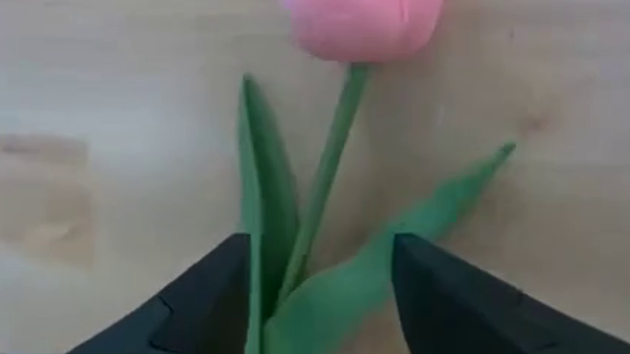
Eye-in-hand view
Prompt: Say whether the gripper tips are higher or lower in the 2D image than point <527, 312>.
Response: Higher.

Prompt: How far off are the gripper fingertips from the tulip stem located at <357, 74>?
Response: 45 millimeters.

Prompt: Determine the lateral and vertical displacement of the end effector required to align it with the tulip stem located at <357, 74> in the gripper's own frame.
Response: 7 millimeters to the right / 37 millimeters up.

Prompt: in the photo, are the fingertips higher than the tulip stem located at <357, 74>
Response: No.

